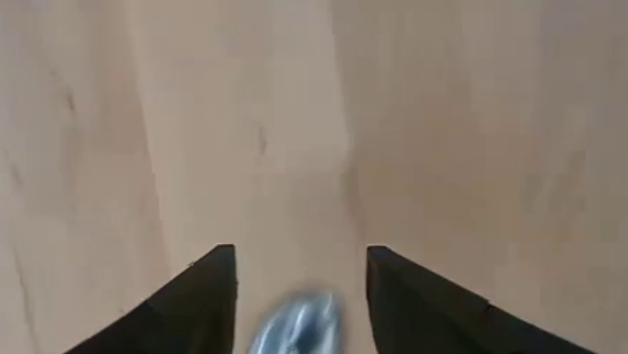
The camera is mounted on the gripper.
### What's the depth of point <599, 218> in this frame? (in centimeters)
18.4 cm.

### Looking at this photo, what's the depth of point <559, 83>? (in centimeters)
18.4 cm.

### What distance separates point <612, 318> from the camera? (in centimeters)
18.5 cm.

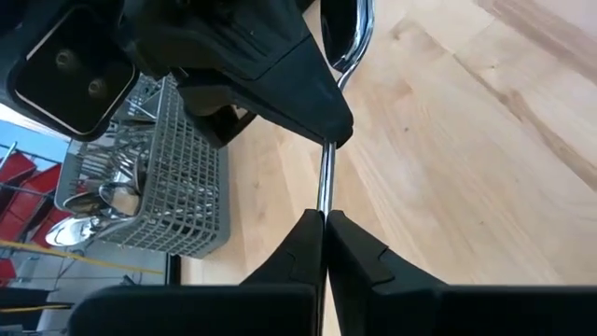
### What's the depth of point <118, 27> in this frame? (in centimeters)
12.9 cm.

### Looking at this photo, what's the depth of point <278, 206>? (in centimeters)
39.5 cm.

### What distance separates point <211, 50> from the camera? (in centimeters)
11.2 cm.

